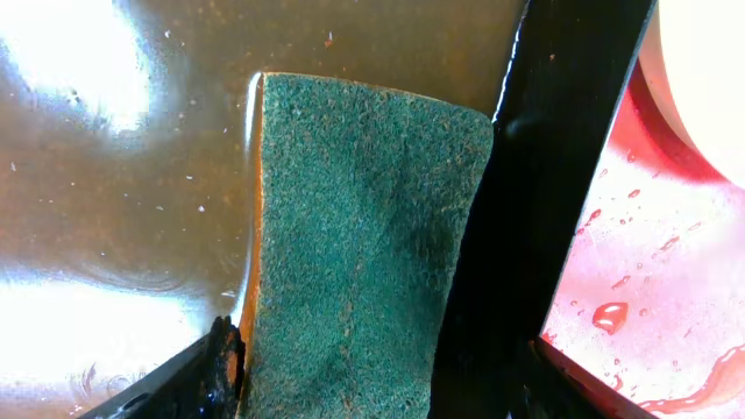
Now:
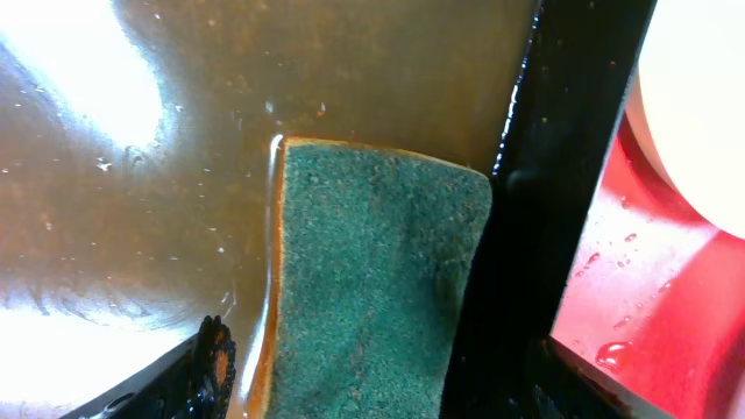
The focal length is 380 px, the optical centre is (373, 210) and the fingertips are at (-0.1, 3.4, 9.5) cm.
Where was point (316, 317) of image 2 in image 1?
[301, 269]
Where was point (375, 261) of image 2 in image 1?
[365, 209]
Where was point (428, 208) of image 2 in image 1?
[423, 150]
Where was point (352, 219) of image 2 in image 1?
[339, 161]
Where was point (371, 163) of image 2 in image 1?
[361, 98]
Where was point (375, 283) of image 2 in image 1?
[365, 234]
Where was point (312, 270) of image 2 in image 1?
[296, 217]
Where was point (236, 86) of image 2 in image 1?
[208, 16]
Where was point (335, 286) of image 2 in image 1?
[321, 236]
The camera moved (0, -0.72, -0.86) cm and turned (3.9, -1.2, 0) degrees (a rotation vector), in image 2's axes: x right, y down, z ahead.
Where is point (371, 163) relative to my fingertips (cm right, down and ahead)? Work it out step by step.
Match in image 1: (361, 98)
Lens distortion: small
Corrected for the turn = (361, 98) rotated by (-3.9, 1.2, 0) degrees = (369, 126)
Disparity in y = 126 - 163 = -37 px
Pixels from centre = 126 - 210 = -84 px
Depth = (focal length * move down - pixels from centre * move ahead) / disparity = (380 * (-0.72) - (-84) * (-0.86)) / (-37) = (-273.6 - 72.24) / (-37) = -345.84 / (-37) = 9.3 cm
Right of the camera = (x - centre x) * depth / focal length = (371 - 373) * 9.3 / 380 = 0.0 cm
Down from the camera = (y - centre y) * depth / focal length = (163 - 210) * 9.3 / 380 = -1.2 cm
From the fingertips = (right, down, depth) - fingertips = (0.0, -1.2, 9.3) - (-0.1, 3.4, 9.5) = (0.1, -4.6, -0.2) cm
If I closed now, would that point be between the fingertips? no
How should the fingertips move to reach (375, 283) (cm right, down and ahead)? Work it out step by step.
Match in image 1: (365, 234)
Lens distortion: small
Corrected for the turn = (365, 234) rotated by (-3.9, 1.2, 0) degrees = (373, 260)
Disparity in y = 260 - 283 = -23 px
Pixels from centre = 260 - 210 = 50 px
Depth = (focal length * move down - pixels from centre * move ahead) / disparity = (380 * (-0.72) - 50 * (-0.86)) / (-23) = (-273.6 - (-43)) / (-23) = -230.6 / (-23) = 10.0 cm
Right of the camera = (x - centre x) * depth / focal length = (375 - 373) * 10.0 / 380 = 0.1 cm
Down from the camera = (y - centre y) * depth / focal length = (283 - 210) * 10.0 / 380 = 1.9 cm
From the fingertips = (right, down, depth) - fingertips = (0.1, 1.9, 10.0) - (-0.1, 3.4, 9.5) = (0.2, -1.5, 0.5) cm
If I closed now, would that point be between the fingertips? maybe
